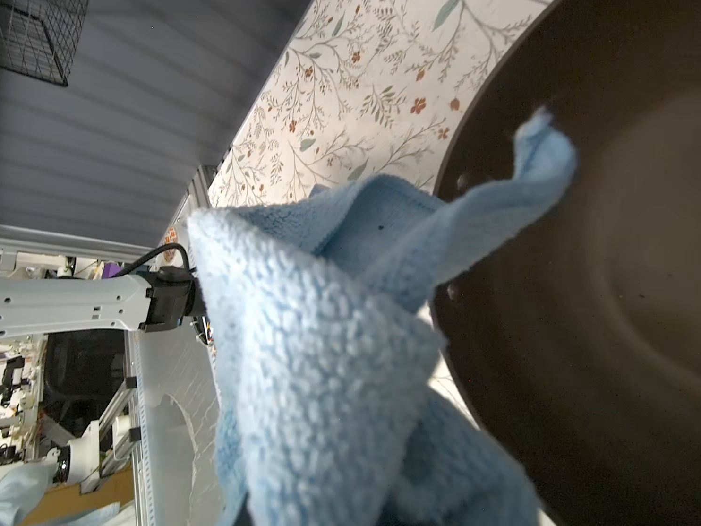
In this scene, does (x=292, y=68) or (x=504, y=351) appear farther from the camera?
(x=292, y=68)

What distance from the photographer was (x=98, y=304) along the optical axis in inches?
13.78

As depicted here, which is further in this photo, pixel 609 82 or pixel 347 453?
pixel 609 82

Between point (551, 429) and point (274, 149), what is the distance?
1.514ft

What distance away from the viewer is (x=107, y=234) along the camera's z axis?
2.188 ft

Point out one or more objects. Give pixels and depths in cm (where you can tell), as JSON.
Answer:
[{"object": "cloth", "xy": [319, 345]}, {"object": "dark pan", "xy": [648, 271], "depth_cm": 22.6}]

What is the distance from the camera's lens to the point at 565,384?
0.222 meters

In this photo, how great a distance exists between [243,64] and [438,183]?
510mm

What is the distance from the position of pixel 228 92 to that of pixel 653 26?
0.580 m

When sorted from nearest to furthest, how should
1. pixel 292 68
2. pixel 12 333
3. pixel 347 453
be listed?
1. pixel 347 453
2. pixel 12 333
3. pixel 292 68

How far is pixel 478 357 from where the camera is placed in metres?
0.217

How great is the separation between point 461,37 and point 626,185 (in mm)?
195

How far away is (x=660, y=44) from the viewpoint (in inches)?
8.07

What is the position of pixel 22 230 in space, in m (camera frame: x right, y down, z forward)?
(-0.689, -0.063, 0.567)

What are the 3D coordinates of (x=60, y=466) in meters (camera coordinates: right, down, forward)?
(-0.801, 0.525, 0.773)

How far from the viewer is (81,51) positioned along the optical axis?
428 mm

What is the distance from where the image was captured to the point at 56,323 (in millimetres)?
316

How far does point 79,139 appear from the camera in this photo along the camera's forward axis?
0.508 m
